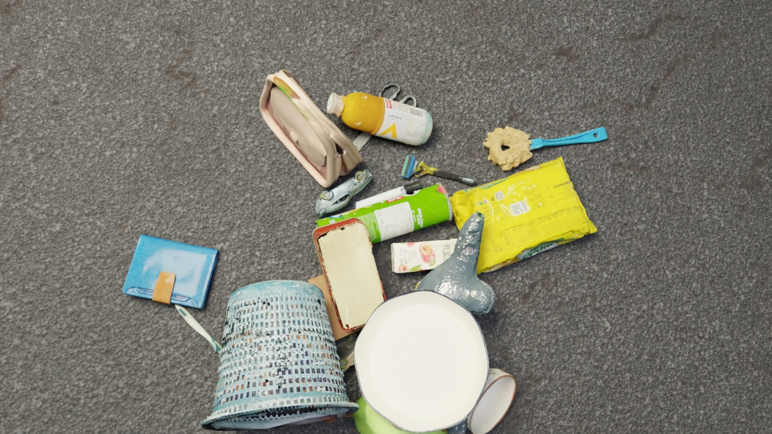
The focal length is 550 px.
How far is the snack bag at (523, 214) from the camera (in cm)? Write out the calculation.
Edge pixels: (457, 227), (572, 183)
Actual size ≈ 22.3 cm
Apparent size = √((572 − 457)² + (227 − 183)²) = 123 px
Distance from the camera = focal length × actual size / apparent size = 550 × 22.3 / 123 = 99.7 cm
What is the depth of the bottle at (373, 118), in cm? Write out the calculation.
Edge pixels: (327, 101), (431, 131)
Actual size ≈ 19.2 cm
Apparent size = √((431 − 327)² + (131 − 101)²) = 108 px
Distance from the camera = focal length × actual size / apparent size = 550 × 19.2 / 108 = 97.8 cm
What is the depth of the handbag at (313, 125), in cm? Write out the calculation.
Edge pixels: (266, 78), (351, 171)
Actual size ≈ 20.5 cm
Apparent size = √((351 − 266)² + (171 − 78)²) = 126 px
Distance from the camera = focal length × actual size / apparent size = 550 × 20.5 / 126 = 89.5 cm
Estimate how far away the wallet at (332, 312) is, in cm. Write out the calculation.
Edge pixels: (319, 275), (348, 335)
Actual size ≈ 11.5 cm
Apparent size = √((348 − 319)² + (335 − 275)²) = 67 px
Distance from the camera = focal length × actual size / apparent size = 550 × 11.5 / 67 = 94.4 cm
